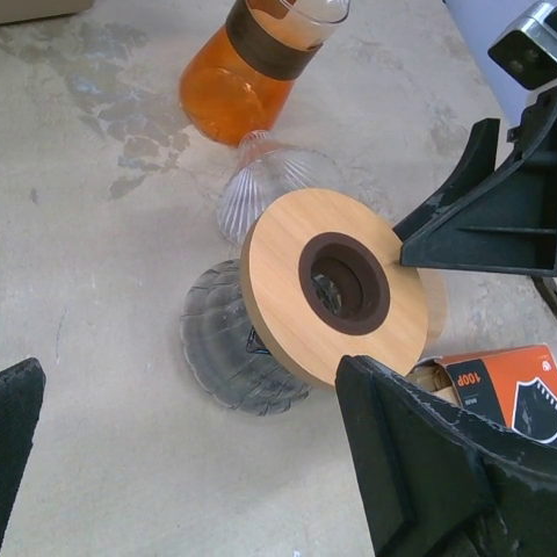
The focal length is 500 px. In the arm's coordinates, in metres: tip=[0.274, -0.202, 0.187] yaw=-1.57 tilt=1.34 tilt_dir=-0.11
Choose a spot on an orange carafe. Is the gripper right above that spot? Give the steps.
Orange carafe: pixel (240, 76)
Going straight down, the gripper lands at: (89, 448)
Error right in the picture: about 0.066 m
Error up in the picture: about 0.260 m
Picture right, in the arm's axes = (cos(yaw), sin(yaw)) = (cos(-1.57), sin(-1.57)) = (0.001, -1.000)
Picture up, in the arm's axes = (-sin(yaw), cos(yaw)) = (1.000, 0.001)
Move = error right * picture right + error up * picture up = 0.066 * (0.001, -1.000) + 0.260 * (1.000, 0.001) = (0.260, -0.066) m
New position = tip + move = (0.274, -0.202) + (0.260, -0.066) = (0.534, -0.268) m
Length of the move = sqrt(0.260^2 + (-0.066)^2) = 0.268 m
Lined up (within 0.02 m)? 0.268 >= 0.02, so no
